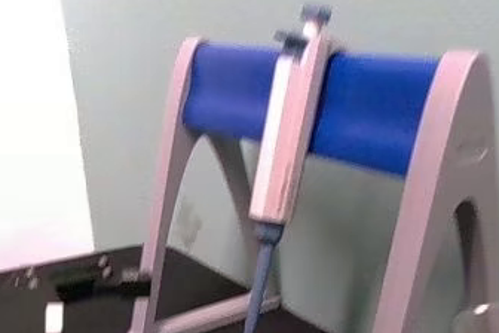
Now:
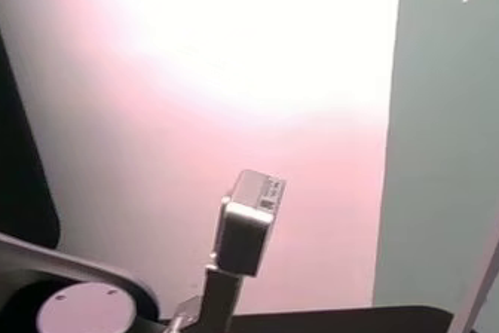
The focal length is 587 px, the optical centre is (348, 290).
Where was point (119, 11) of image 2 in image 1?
out of view
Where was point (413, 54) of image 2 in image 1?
out of view
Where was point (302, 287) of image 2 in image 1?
[0, 254]
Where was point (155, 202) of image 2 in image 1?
out of view
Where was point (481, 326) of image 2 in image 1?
[201, 253]
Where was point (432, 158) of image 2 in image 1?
[118, 80]
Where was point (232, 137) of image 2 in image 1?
out of view
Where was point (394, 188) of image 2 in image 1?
[87, 123]
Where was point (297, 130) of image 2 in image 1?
out of view
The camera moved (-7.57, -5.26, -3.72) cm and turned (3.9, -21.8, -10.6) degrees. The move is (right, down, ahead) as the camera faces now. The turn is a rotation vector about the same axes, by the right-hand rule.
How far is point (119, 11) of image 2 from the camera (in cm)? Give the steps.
Match in image 1: out of view, so can't triangulate
Depth ≈ 88.0 cm
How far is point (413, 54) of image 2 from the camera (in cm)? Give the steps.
Match in image 1: out of view, so can't triangulate
Depth ≈ 96.6 cm
